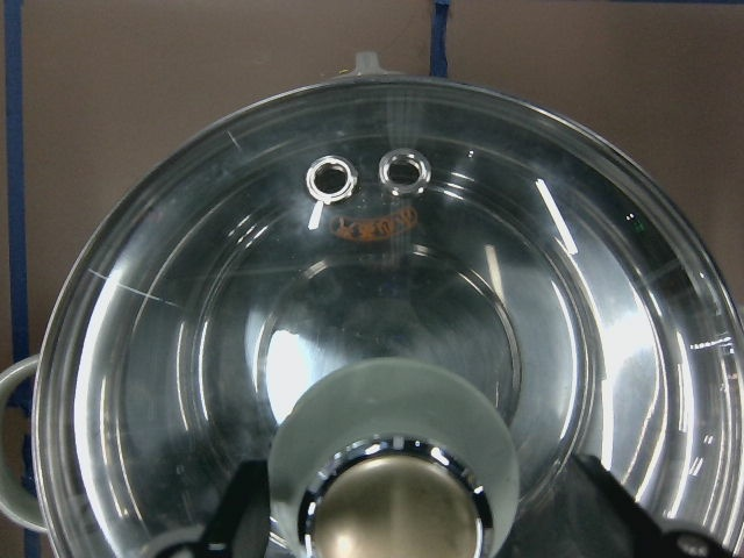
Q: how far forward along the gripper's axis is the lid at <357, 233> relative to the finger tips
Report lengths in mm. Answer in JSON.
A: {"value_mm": 101}
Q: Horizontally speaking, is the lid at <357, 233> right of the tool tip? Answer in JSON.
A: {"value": false}
